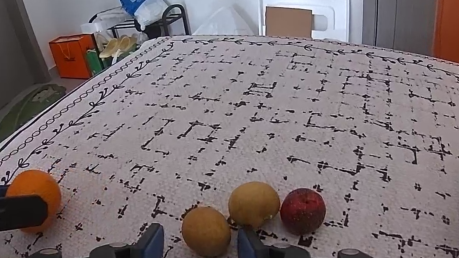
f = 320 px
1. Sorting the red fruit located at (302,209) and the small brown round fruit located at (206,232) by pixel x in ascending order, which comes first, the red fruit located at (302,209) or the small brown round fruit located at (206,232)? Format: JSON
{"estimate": "the small brown round fruit"}
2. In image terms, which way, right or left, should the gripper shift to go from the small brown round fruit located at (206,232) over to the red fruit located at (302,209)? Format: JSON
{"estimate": "right"}
